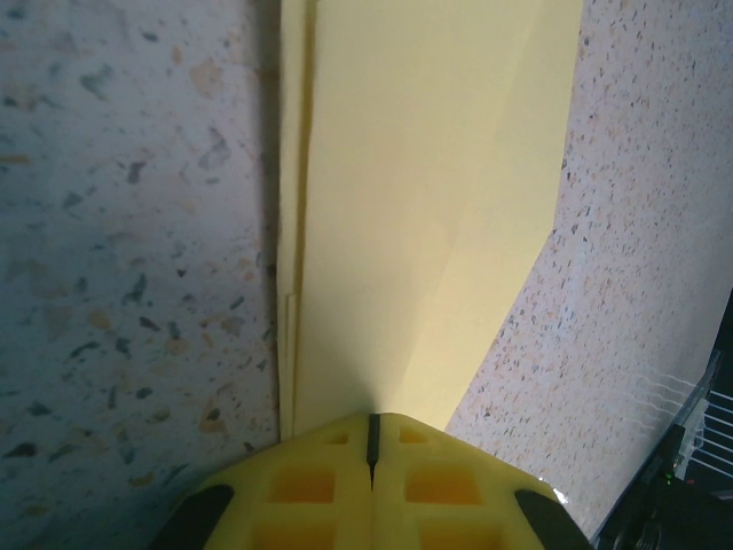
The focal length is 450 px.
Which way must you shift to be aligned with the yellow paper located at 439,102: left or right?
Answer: right
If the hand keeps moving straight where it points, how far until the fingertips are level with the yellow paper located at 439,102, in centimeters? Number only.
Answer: 2.0
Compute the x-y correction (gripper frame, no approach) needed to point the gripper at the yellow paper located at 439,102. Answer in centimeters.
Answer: 1.2 to the right, 6.4 up
